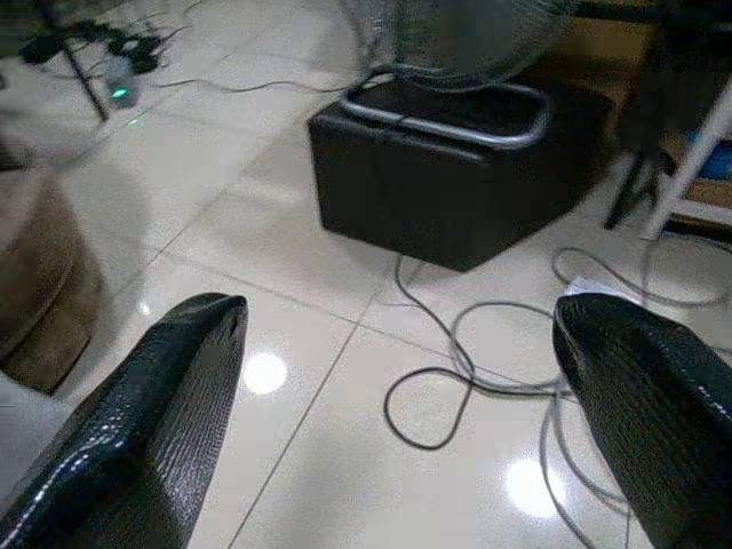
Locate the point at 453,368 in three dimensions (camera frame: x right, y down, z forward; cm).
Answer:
(16.6, 18.5, 86.7)

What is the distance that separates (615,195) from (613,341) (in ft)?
4.090

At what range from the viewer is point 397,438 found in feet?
2.587

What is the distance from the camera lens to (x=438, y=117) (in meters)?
0.845

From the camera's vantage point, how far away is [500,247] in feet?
3.382

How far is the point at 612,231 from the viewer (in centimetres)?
107.4

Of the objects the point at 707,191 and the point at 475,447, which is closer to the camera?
the point at 475,447

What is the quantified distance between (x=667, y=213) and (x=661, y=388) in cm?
110.4

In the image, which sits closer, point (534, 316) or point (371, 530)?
point (371, 530)

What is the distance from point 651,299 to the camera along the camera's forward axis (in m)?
0.935

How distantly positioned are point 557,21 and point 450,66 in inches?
7.61

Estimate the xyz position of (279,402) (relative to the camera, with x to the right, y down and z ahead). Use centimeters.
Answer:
(-15.4, 24.0, 84.6)

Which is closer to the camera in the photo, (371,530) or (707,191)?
(371,530)

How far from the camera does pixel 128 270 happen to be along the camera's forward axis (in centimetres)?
109.1

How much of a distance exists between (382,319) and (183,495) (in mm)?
886

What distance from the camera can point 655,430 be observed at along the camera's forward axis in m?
0.071

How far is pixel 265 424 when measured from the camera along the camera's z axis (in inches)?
32.27

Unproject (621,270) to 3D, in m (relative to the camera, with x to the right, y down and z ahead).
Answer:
(0.549, 0.001, 0.990)

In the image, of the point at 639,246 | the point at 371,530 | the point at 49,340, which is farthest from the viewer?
the point at 639,246

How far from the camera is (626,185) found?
101.8 centimetres

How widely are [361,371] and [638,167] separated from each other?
28.27 inches

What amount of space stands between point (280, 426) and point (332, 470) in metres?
0.122

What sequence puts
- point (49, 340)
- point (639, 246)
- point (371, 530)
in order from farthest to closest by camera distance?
point (639, 246)
point (49, 340)
point (371, 530)
